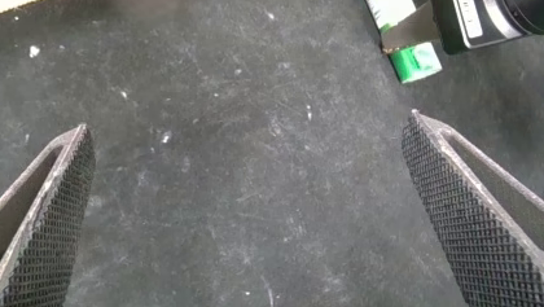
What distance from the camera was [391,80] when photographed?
326mm

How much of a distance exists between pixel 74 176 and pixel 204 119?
6.30 inches

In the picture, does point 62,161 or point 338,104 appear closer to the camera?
point 62,161

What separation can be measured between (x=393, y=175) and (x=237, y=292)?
13.7cm

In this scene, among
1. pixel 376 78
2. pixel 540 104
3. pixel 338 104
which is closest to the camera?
pixel 338 104

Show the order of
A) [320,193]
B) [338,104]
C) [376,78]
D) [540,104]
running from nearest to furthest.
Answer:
[320,193]
[338,104]
[376,78]
[540,104]

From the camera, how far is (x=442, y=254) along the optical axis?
303mm

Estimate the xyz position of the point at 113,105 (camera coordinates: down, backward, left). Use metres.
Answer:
(-0.028, -0.234, 0.092)

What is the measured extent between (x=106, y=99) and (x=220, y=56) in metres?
0.080

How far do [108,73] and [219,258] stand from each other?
0.415ft

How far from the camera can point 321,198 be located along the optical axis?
0.903 feet

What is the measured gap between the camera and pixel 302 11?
308mm

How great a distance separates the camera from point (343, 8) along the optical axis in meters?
0.326

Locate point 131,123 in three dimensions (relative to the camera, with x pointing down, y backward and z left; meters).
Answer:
(-0.017, -0.235, 0.082)

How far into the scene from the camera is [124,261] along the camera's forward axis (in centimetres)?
21.4

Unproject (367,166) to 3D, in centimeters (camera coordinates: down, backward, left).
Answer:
(0.9, -29.6, -6.3)

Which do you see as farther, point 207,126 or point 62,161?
point 207,126

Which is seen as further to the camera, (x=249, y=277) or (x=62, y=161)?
(x=249, y=277)

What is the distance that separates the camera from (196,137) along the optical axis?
0.250 metres

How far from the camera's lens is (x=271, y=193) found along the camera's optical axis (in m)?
0.261

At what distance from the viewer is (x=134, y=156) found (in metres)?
0.231

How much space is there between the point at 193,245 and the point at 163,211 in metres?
0.025
